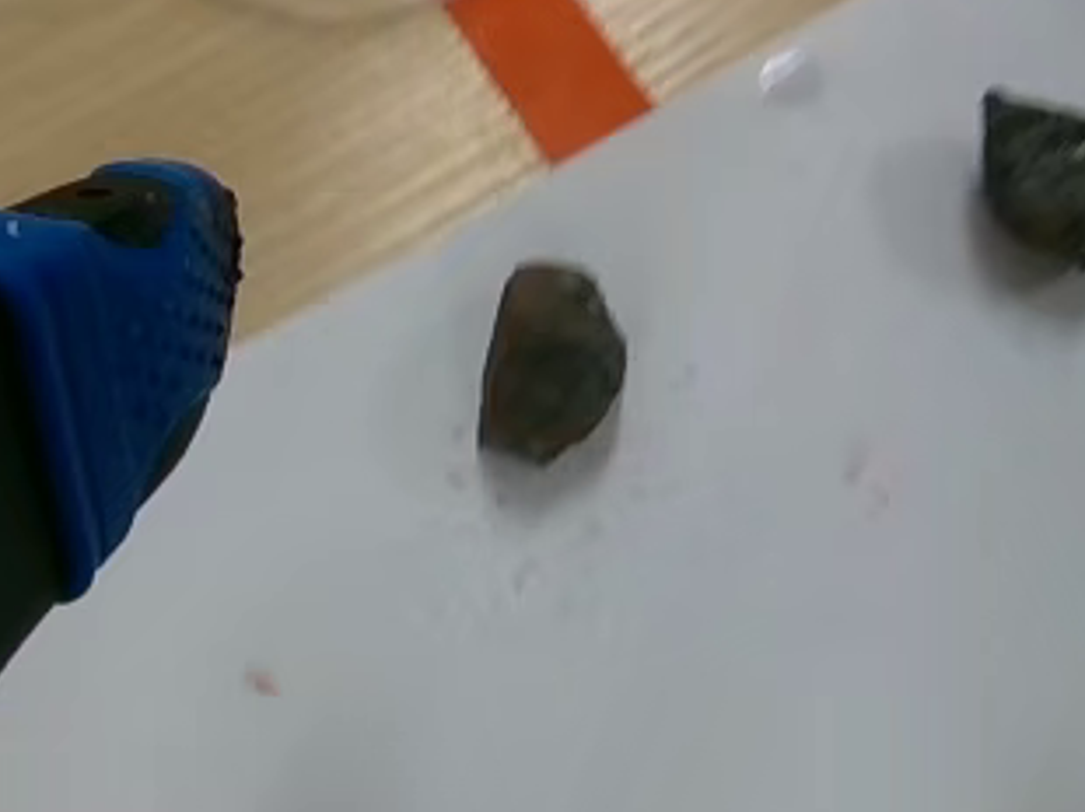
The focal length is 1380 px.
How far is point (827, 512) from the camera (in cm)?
19.6
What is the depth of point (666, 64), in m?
0.223
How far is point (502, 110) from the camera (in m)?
0.220
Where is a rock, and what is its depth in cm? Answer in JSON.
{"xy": [558, 341], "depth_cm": 18.4}
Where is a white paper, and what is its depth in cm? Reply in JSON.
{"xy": [908, 698], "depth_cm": 18.6}
